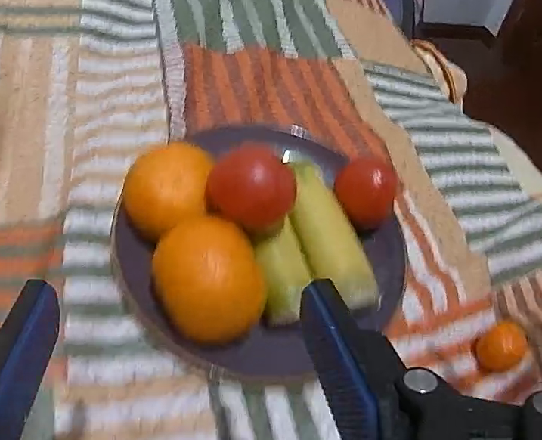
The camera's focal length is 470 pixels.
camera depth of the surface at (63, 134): 0.332 meters.
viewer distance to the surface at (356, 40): 0.503 meters.
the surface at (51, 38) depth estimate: 0.358 meters.
